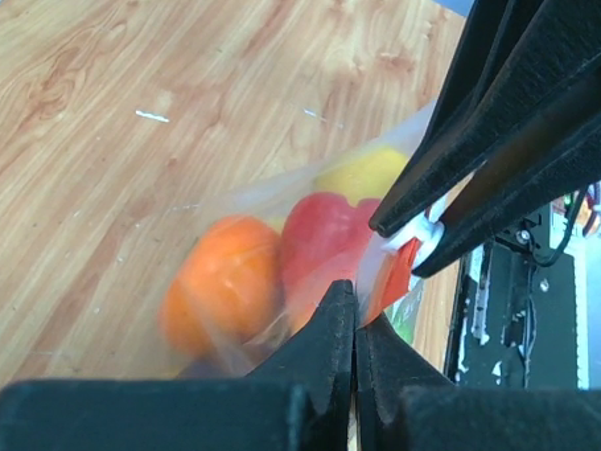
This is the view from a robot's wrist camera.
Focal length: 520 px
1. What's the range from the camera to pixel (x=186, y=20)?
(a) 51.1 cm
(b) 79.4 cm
a
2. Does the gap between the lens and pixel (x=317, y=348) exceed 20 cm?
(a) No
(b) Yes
a
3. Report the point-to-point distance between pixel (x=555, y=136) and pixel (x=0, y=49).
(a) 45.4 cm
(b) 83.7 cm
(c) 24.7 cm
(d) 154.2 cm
a
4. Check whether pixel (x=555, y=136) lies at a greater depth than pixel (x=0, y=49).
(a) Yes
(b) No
b
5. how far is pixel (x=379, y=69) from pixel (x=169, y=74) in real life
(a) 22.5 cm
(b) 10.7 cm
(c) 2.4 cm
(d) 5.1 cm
a
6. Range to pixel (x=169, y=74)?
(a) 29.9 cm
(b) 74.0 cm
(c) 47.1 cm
c
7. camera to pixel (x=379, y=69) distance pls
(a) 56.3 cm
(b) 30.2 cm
a
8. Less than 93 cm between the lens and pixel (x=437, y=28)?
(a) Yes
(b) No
a
